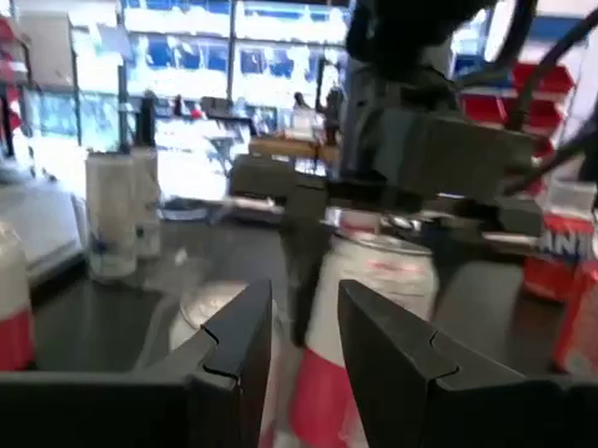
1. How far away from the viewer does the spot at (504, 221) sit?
24.1 centimeters
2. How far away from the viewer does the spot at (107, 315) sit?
44.7 centimeters
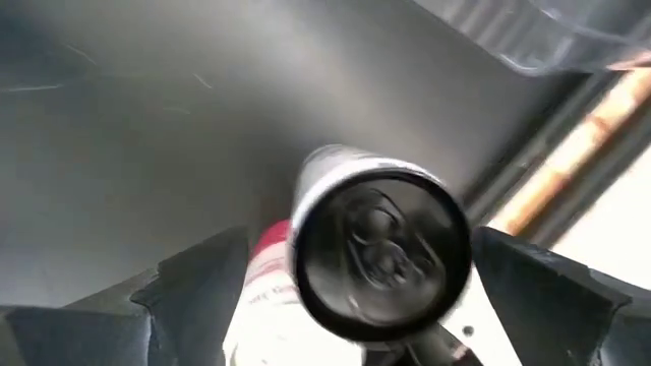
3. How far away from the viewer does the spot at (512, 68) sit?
25.7 centimeters
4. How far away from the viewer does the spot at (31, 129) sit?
22.6 centimeters
